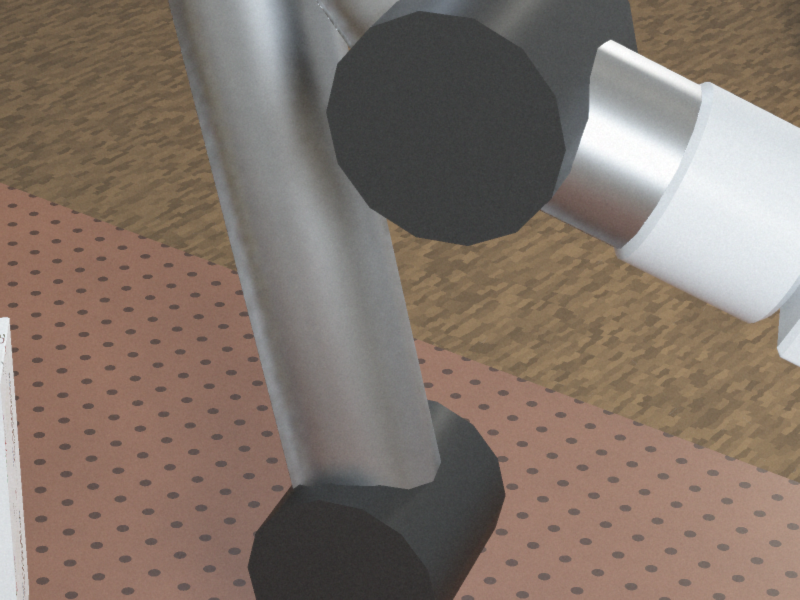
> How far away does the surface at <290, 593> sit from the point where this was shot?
98.8 cm
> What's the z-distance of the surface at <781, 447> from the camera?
256.8 cm
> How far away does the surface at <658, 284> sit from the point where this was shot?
290.8 cm
